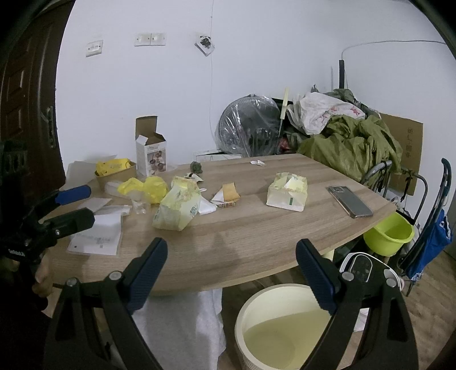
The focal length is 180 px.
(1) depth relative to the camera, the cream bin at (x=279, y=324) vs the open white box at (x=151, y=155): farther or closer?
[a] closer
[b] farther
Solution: a
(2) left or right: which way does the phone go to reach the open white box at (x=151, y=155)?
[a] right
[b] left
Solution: b
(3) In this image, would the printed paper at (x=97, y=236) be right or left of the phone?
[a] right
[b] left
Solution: b
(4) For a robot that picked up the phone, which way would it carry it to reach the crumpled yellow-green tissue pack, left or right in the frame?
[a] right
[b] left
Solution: b
